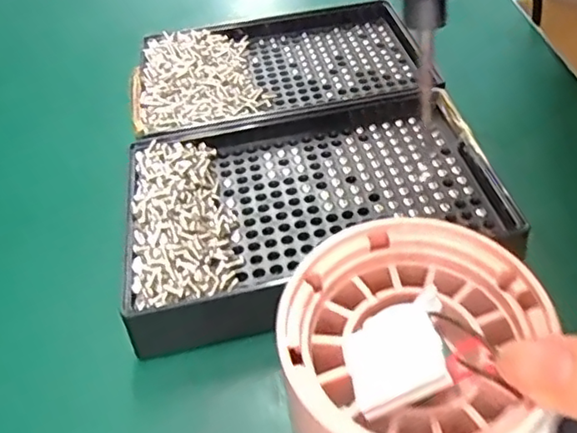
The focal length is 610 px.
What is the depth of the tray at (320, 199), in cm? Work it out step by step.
Edges: (120, 318), (527, 222)
Physical size ≈ 16.1 cm
Size in pixels = √((527 - 120)² + (318 - 222)²) = 418 px
Depth = focal length · physical size / size in pixels = 610 · 16.1 / 418 = 23.5 cm
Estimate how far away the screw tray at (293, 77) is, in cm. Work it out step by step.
Edges: (135, 136), (416, 75)
Physical size ≈ 14.2 cm
Size in pixels = √((416 - 135)² + (136 - 75)²) = 288 px
Depth = focal length · physical size / size in pixels = 610 · 14.2 / 288 = 30.1 cm
